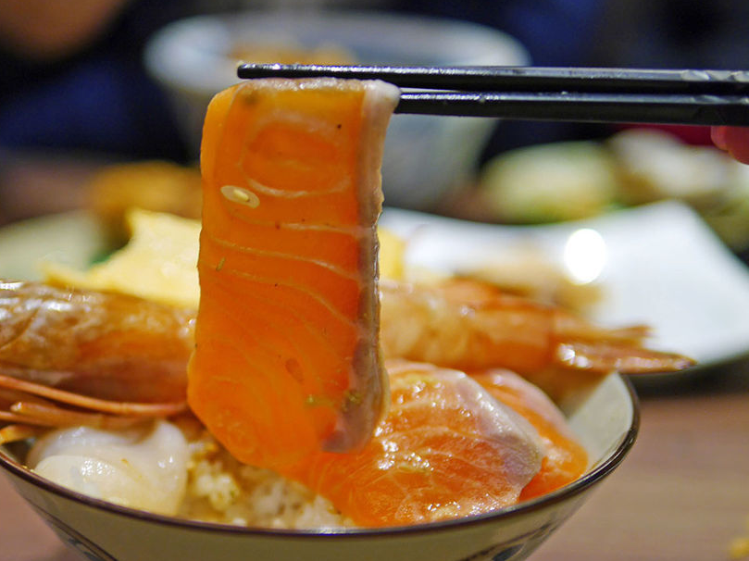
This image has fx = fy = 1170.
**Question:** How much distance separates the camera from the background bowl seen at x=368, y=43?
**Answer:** It's roughly 54 centimetres from the lens.

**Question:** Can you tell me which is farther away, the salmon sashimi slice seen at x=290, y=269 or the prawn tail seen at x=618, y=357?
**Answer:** The prawn tail is further.

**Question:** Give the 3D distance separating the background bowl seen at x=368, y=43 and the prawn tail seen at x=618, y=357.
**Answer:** That's roughly 31 centimetres.

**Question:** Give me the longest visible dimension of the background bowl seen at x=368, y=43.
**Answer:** I make the background bowl seen at x=368, y=43 about 15 centimetres.

